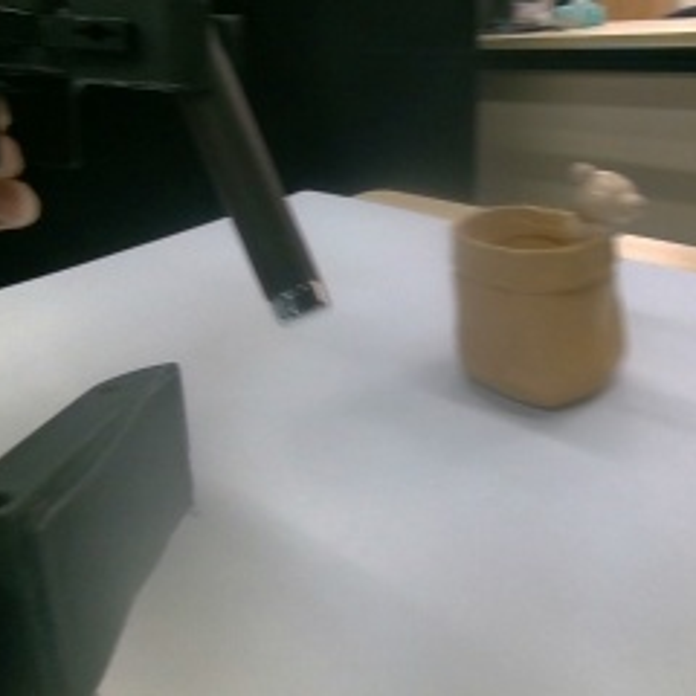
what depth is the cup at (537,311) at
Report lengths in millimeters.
275
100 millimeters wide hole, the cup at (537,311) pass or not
Yes
